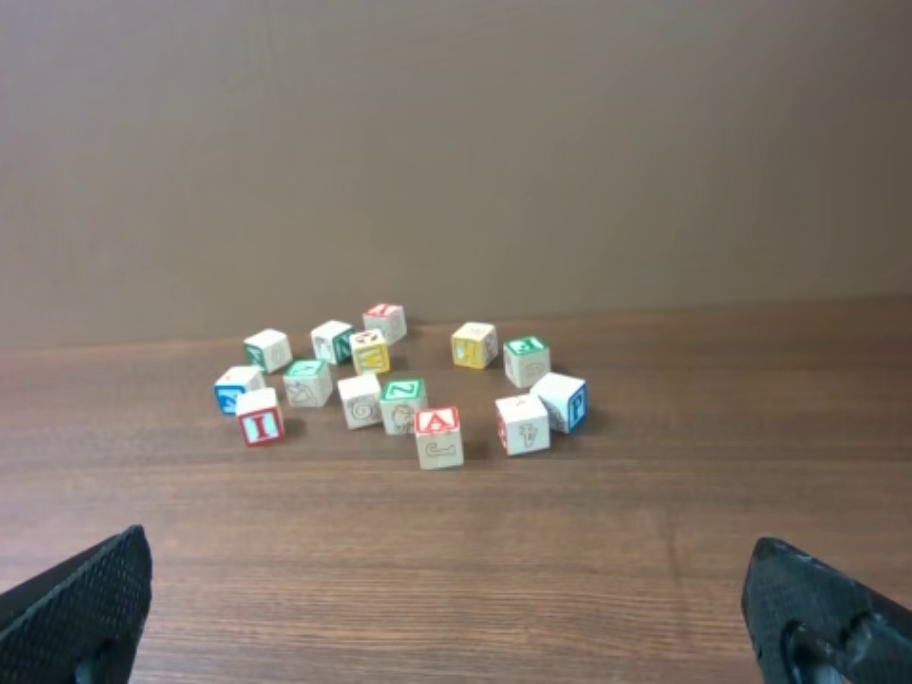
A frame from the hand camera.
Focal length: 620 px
> Robot, is the green-faced cube at (405, 399) under 51 cm from your finger tips? (Y/N)
Y
> How far is the plain whitish cube at (523, 434) from the end effector fingertips?
33.0 cm
> How far is the stray cube at (561, 390) from the end effector fingertips?
35.5 cm
